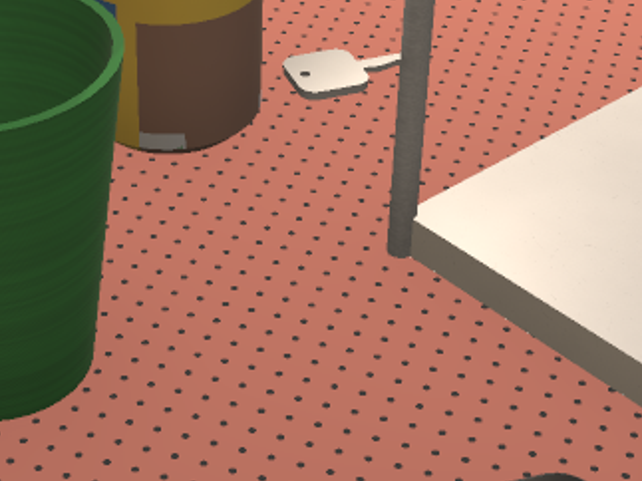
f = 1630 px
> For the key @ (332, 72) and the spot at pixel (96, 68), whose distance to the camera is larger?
the key @ (332, 72)
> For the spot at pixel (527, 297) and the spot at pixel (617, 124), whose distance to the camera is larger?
the spot at pixel (617, 124)
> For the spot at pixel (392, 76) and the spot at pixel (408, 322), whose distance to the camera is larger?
the spot at pixel (392, 76)
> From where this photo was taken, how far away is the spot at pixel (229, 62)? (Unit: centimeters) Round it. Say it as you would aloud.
fifty-five centimetres
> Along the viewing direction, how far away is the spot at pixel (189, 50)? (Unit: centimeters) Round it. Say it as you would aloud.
fifty-four centimetres
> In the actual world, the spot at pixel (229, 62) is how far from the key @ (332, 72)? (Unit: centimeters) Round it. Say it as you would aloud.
seven centimetres
